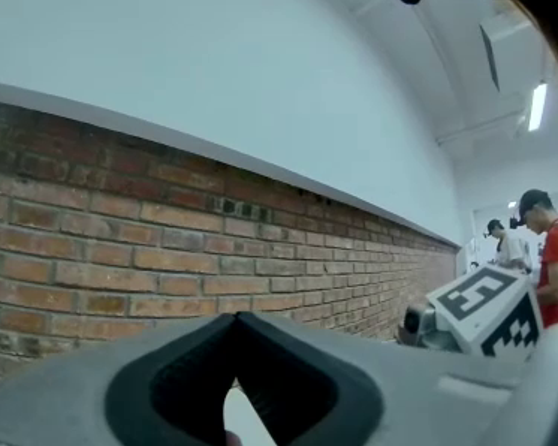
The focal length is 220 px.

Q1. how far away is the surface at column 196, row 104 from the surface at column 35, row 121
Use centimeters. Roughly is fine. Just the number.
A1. 41

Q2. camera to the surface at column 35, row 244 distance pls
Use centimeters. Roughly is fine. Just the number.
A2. 32

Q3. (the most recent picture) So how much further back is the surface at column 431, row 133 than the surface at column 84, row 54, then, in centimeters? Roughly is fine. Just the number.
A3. 244

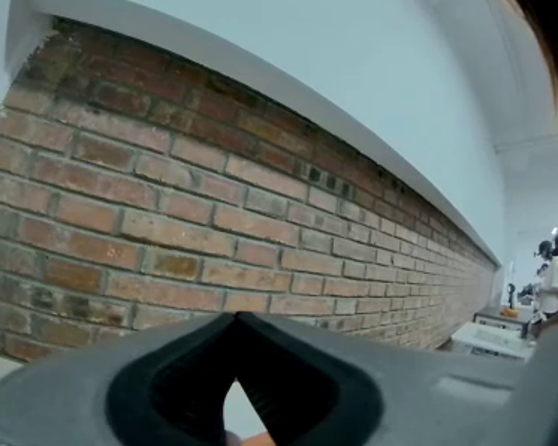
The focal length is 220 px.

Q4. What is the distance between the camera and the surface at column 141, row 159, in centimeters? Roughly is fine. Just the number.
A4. 37

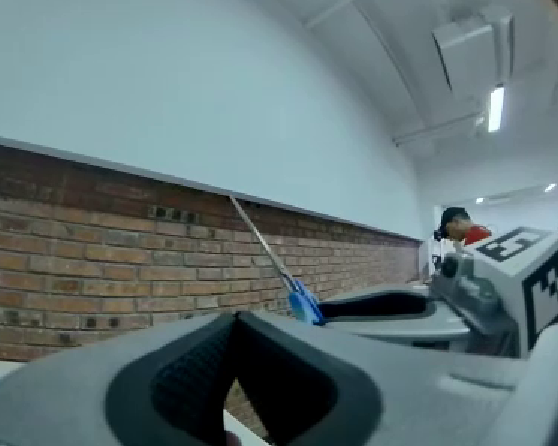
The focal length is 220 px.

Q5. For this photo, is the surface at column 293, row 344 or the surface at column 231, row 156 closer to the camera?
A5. surface at column 293, row 344

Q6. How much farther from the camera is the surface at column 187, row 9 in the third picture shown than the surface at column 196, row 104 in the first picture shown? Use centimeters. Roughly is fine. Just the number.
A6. 29

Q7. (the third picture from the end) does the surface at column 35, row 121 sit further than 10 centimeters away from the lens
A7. Yes

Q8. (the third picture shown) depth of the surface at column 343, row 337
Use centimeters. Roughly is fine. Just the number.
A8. 9

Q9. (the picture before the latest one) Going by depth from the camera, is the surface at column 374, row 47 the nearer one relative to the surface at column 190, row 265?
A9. No

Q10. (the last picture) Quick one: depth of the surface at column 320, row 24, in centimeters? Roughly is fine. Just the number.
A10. 170

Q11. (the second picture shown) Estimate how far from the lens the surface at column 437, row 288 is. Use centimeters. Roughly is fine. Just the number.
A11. 125

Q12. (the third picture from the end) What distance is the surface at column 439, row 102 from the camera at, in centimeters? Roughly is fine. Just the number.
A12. 255

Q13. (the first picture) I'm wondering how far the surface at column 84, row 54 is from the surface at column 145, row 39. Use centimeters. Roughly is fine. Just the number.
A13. 15

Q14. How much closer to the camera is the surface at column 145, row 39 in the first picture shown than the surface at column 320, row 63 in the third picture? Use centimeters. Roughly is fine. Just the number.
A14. 131

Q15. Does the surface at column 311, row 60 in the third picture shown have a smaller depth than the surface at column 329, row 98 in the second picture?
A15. No

